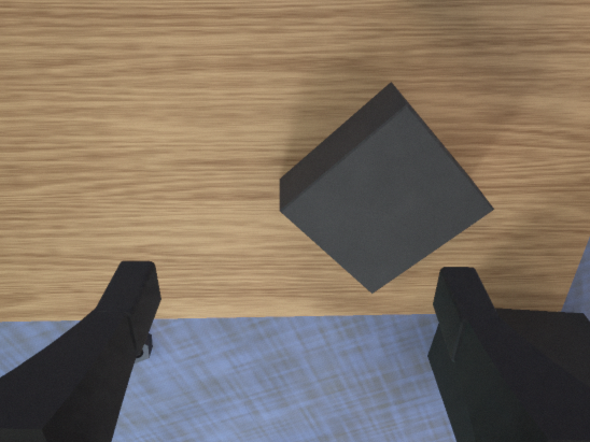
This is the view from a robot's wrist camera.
What's the distance from my viewpoint to the spot at pixel [196, 385]? Answer in mm. Roughly is fine. Answer: Estimated at 336 millimeters.
Calculate the distance from the spot at pixel [502, 150] to the box at pixel [381, 191]. Answer in mm. Roughly is fine. Answer: Just about 77 millimeters.
Tell me the distance from the camera to the spot at pixel [413, 210]. Answer in mm. Roughly is fine. Answer: Around 224 millimeters.
depth from camera for the box at pixel [381, 191]
Answer in mm. Roughly is fine. Answer: Depth: 219 millimeters.
How far away from the viewer does the spot at pixel [547, 238] sit? Answer in mm. Roughly is fine. Answer: 277 millimeters.
